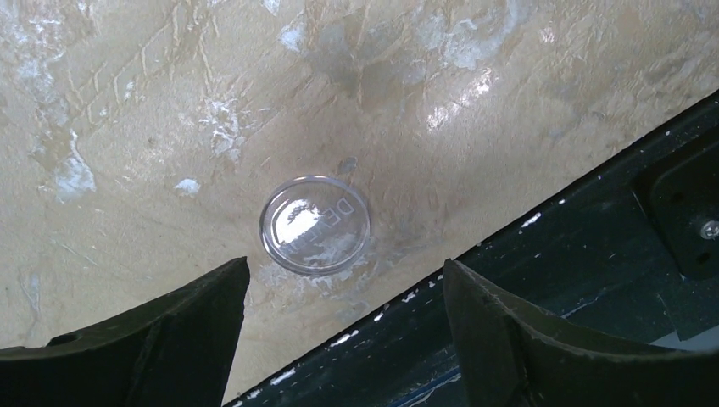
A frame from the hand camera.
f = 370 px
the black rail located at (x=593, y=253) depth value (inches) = 7
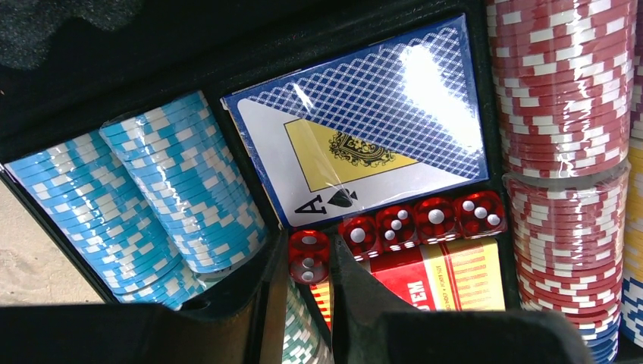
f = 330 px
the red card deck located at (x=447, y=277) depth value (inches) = 6
